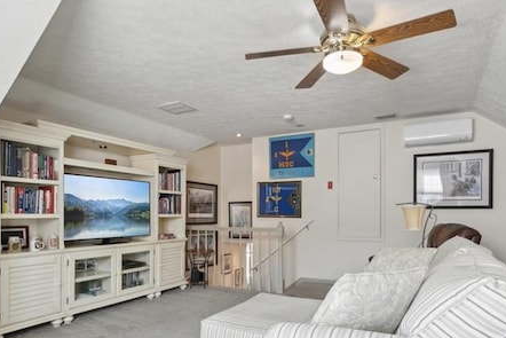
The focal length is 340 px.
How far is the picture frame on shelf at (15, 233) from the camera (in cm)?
332.2
